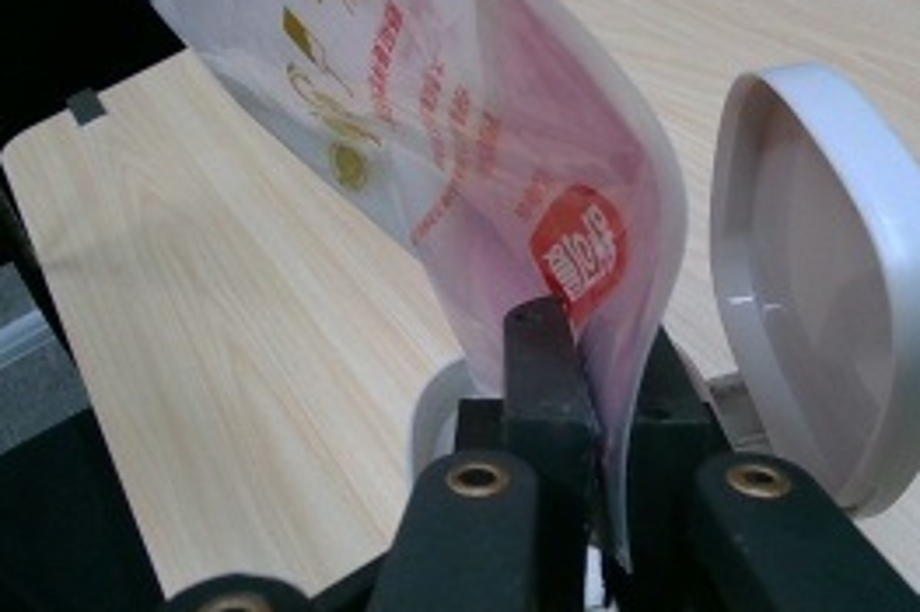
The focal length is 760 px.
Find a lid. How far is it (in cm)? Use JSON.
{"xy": [834, 407], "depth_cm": 15.3}
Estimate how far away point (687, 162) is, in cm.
38.7
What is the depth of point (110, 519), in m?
0.406
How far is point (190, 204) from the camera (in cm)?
44.5
